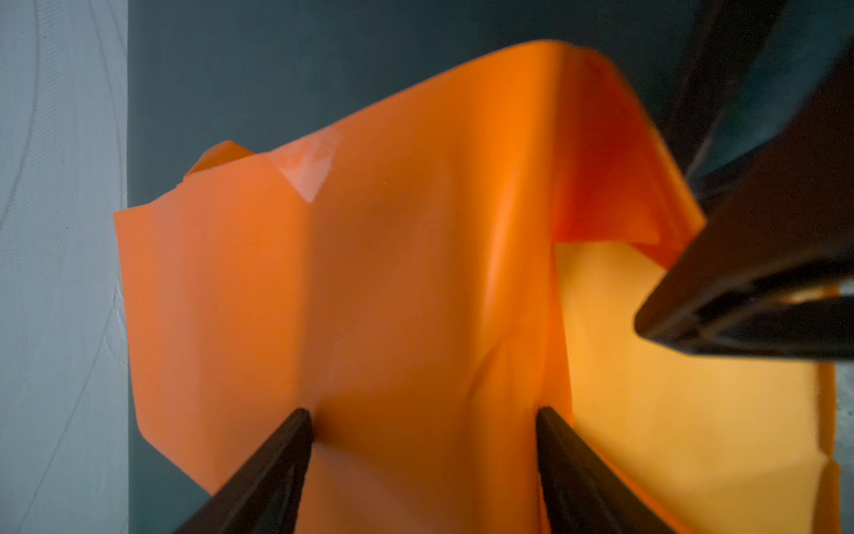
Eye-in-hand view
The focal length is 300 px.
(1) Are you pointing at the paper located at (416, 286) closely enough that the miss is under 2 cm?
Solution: no
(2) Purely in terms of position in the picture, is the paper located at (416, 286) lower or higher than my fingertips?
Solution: higher
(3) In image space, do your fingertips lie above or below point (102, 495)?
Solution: above
